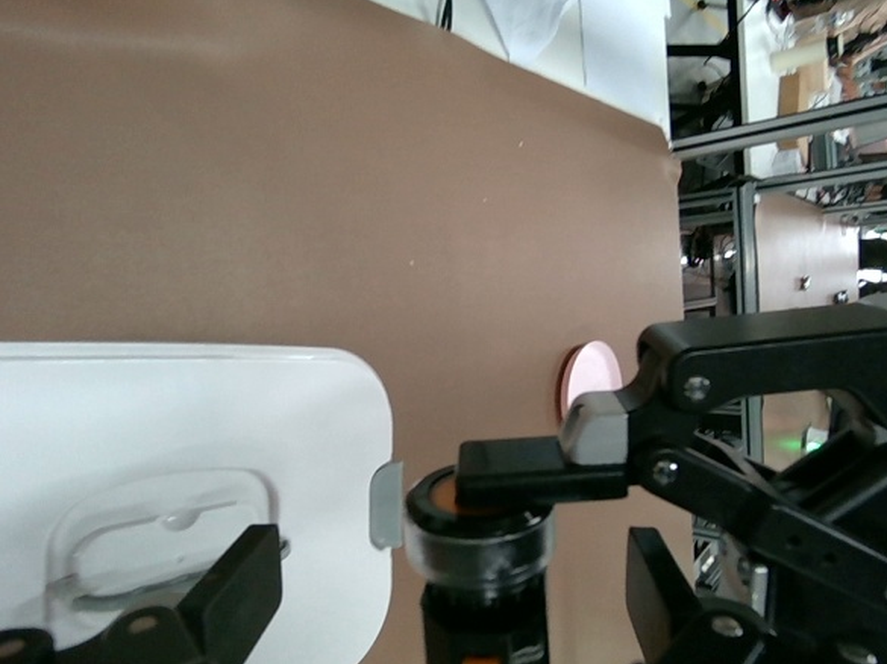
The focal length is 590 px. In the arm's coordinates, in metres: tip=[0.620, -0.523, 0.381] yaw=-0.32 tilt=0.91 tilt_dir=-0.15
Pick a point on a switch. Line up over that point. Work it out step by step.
Switch: pixel (473, 551)
Spot straight below the gripper: (127, 472)
Offset right in the image ≈ 0.012 m
Offset up in the image ≈ -0.001 m
Image right, in the arm's axes = (cos(yaw), sin(yaw)) = (cos(-0.32), sin(-0.32)) = (0.949, -0.315)
Image up, in the arm's axes = (-sin(yaw), cos(yaw)) = (0.315, 0.949)
Move = offset right × image right + offset up × image up = 0.012 × (0.949, -0.315) + (-0.001) × (0.315, 0.949) = (0.011, -0.005) m
Goal = tip + move = (0.620, -0.523) + (0.011, -0.005) = (0.631, -0.528) m
Distance to move = √(0.011² + (-0.005)²) = 0.012 m
Lined up to begin with (within 0.02 m)? 0.012 < 0.02, so yes
